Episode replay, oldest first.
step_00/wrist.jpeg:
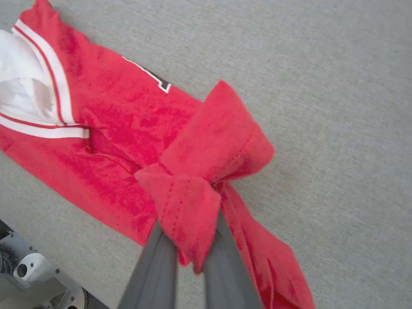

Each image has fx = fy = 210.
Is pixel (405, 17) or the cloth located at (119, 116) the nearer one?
The cloth located at (119, 116).
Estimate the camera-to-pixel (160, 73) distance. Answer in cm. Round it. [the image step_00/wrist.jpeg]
About 22 cm.
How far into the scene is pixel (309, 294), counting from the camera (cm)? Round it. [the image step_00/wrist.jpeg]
About 18 cm.
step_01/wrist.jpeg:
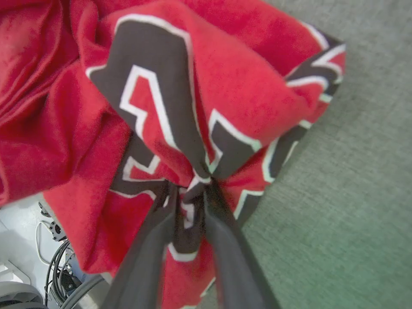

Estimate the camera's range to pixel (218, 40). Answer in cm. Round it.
About 7 cm.
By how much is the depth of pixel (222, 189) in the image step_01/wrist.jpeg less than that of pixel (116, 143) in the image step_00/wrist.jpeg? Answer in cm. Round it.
12 cm.
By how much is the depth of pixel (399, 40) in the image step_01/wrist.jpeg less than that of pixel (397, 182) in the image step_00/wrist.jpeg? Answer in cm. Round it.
12 cm.
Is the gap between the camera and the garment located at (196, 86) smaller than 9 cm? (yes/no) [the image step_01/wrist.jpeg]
Yes.
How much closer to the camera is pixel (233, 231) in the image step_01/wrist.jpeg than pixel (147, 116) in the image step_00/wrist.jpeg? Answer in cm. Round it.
13 cm.
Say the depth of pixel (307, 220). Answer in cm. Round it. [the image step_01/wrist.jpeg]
About 9 cm.
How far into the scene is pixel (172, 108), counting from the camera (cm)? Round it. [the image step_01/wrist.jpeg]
About 7 cm.
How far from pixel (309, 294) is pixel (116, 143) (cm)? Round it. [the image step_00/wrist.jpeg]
About 22 cm.
